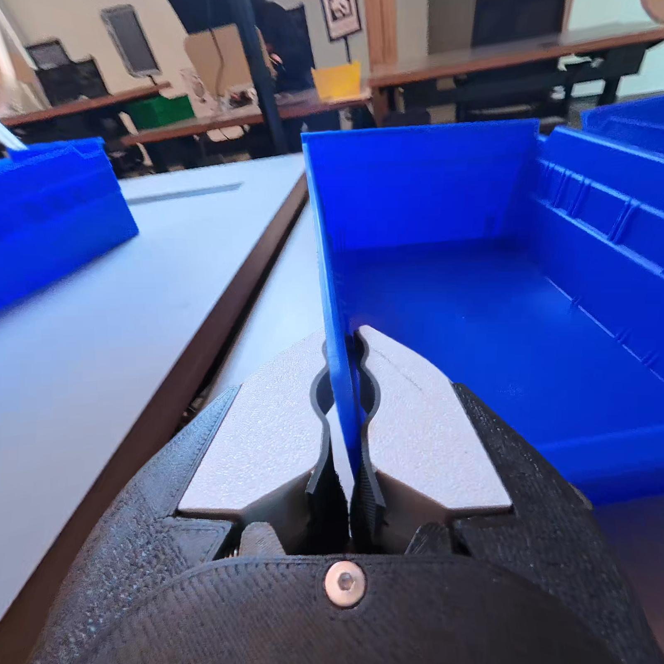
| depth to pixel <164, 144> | 1834 millimetres |
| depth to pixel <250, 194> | 513 millimetres |
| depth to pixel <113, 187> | 415 millimetres |
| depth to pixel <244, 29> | 651 millimetres |
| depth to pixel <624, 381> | 193 millimetres |
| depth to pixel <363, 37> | 2468 millimetres |
